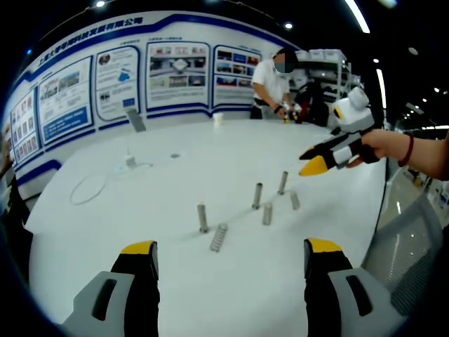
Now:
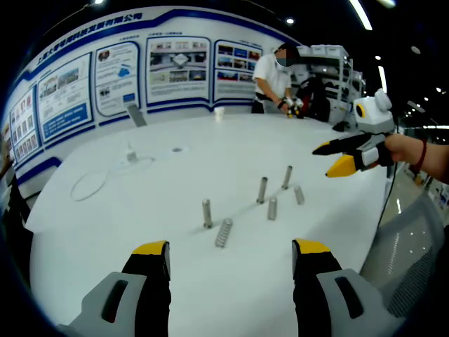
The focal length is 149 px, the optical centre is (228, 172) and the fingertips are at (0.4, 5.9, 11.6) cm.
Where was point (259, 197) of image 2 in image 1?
[255, 203]
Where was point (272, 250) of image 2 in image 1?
[267, 255]
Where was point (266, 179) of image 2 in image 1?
[261, 185]
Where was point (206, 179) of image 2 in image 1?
[202, 184]
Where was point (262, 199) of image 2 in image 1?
[257, 204]
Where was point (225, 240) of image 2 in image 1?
[220, 244]
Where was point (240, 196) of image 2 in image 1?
[236, 201]
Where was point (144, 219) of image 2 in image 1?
[140, 222]
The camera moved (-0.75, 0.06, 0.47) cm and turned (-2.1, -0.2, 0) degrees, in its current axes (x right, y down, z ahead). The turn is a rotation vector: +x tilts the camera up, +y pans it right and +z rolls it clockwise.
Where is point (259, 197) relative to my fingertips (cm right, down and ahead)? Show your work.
Match in image 1: (255, 203)
Lens distortion: small
Corrected for the turn = (255, 203) rotated by (2.1, 0.2, 0) degrees = (255, 197)
Shift in x = 255 - 259 = -4 px, too small to triangulate
Estimated depth ≈ 29.0 cm
Right of the camera ≈ 6.3 cm
Down from the camera ≈ 5.1 cm
From the fingertips = (right, down, depth) - fingertips = (6.3, 5.1, 29.0) - (0.4, 5.9, 11.6) = (5.9, -0.8, 17.4) cm
Between the fingers? no
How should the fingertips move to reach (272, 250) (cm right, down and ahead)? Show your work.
Match in image 1: (267, 255)
Lens distortion: too large to triangulate
Estimated depth ≈ 20.0 cm
Right of the camera ≈ 6.8 cm
Down from the camera ≈ 12.2 cm
From the fingertips = (right, down, depth) - fingertips = (6.8, 12.2, 20.0) - (0.4, 5.9, 11.6) = (6.4, 6.3, 8.4) cm
Between the fingers? no
